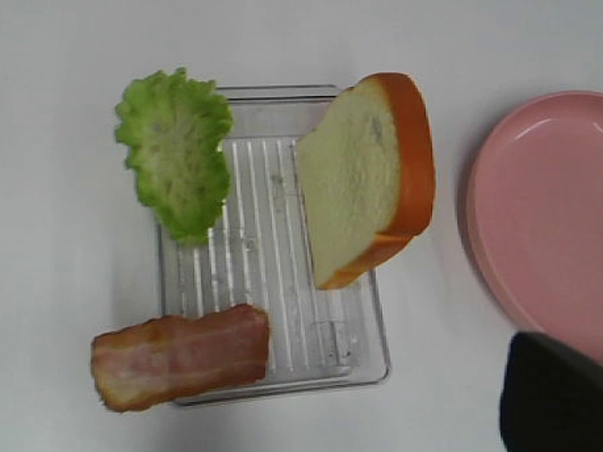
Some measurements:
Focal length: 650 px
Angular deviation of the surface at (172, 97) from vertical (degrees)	29
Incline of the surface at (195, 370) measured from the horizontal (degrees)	50
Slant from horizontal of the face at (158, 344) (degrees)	33
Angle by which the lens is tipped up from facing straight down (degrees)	22
